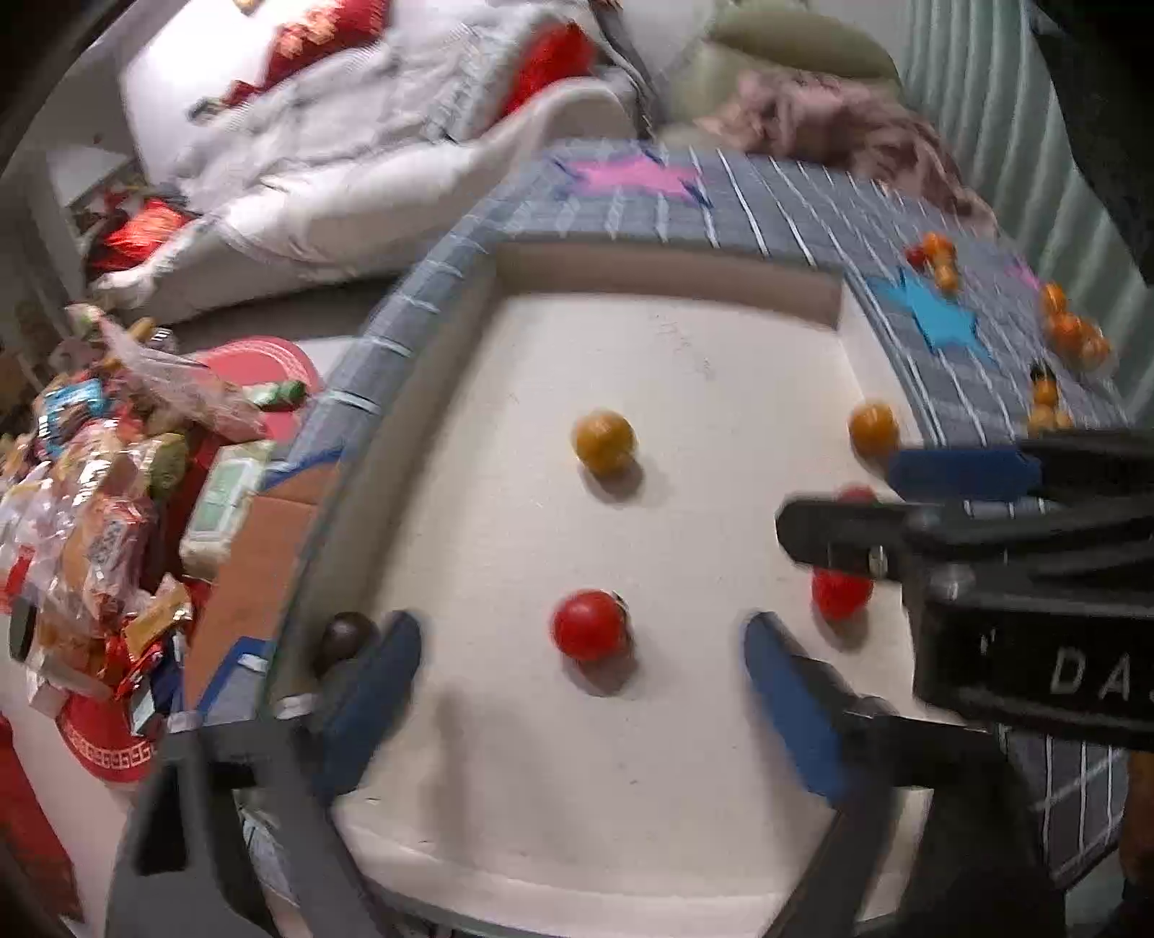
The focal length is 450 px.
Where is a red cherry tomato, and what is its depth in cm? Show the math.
Location: (591, 620)
Edge pixels: (552, 626), (626, 626)
Size in the image = 626 − 552 = 74 px
Physical size ≈ 2.0 cm
Depth = focal length × physical size ÷ size in the image = 450 × 2.0 ÷ 74 = 12.2 cm
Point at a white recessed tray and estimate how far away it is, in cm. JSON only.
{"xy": [531, 799], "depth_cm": 10.3}
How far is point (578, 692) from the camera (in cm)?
12.1
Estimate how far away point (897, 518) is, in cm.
7.1
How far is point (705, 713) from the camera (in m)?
0.115
